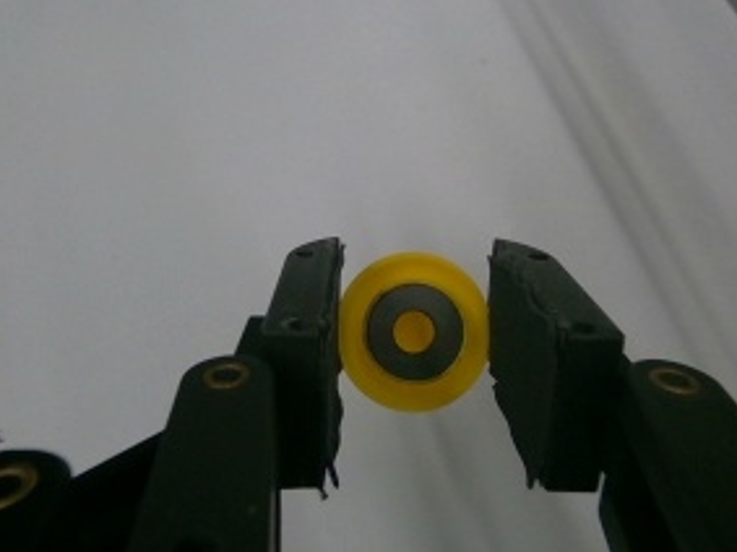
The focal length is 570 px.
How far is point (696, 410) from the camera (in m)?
0.061
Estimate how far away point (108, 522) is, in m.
0.060
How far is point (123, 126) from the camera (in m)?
0.185
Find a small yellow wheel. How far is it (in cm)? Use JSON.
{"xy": [415, 313], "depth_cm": 8.7}
